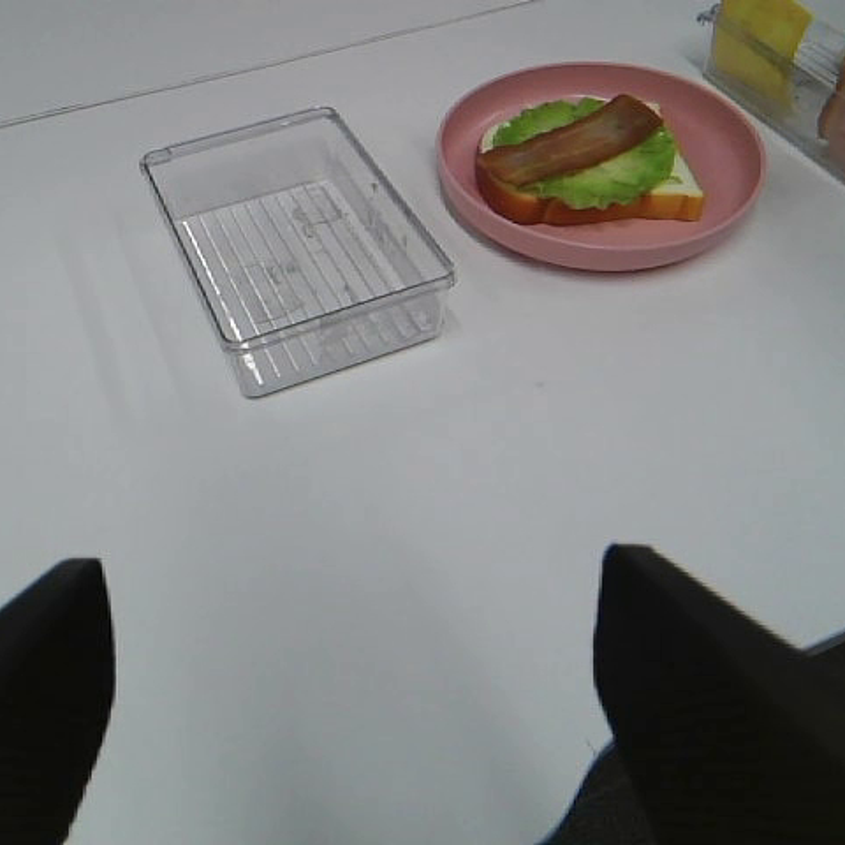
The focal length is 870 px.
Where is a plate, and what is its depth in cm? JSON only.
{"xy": [720, 145], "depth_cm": 58.9}
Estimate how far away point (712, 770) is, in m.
0.090
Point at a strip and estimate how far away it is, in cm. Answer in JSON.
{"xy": [571, 148], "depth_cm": 56.1}
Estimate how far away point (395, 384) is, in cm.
48.2
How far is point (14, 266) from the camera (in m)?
0.559
